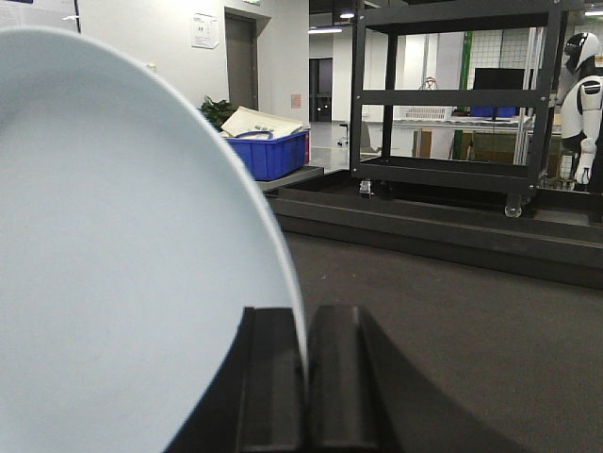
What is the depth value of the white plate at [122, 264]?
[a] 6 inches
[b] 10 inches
[a]
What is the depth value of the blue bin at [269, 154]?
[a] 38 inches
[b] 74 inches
[b]
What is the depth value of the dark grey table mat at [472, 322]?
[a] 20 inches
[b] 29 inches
[b]
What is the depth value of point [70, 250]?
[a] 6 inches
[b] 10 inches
[a]
